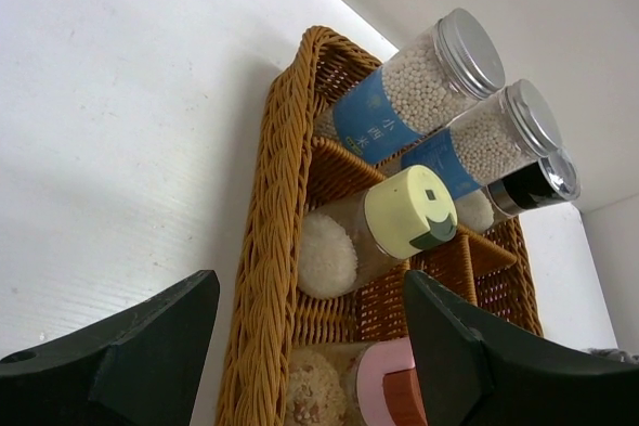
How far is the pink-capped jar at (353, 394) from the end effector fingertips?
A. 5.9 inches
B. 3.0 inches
B
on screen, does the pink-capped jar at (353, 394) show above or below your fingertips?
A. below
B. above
A
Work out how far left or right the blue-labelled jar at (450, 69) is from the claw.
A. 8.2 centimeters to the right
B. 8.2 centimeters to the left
A
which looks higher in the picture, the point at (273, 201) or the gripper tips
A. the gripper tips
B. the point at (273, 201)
B
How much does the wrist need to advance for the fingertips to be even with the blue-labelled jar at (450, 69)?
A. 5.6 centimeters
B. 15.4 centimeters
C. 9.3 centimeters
B
